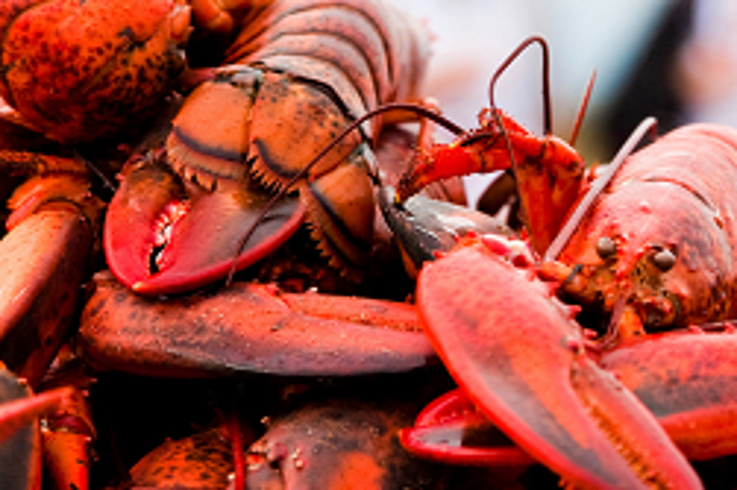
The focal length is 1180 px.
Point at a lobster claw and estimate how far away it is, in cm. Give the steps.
Position in the image: (189, 230)
Edges: (104, 239), (300, 221)
Size in the image = √((300 − 104)² + (239 − 221)²) = 197 px
Real size ≈ 6.4 cm
Depth = focal length × real size / size in the image = 1180 × 6.4 / 197 = 38.3 cm
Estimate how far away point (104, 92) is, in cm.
40.0
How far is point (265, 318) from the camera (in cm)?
35.6
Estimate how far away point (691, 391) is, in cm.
31.7
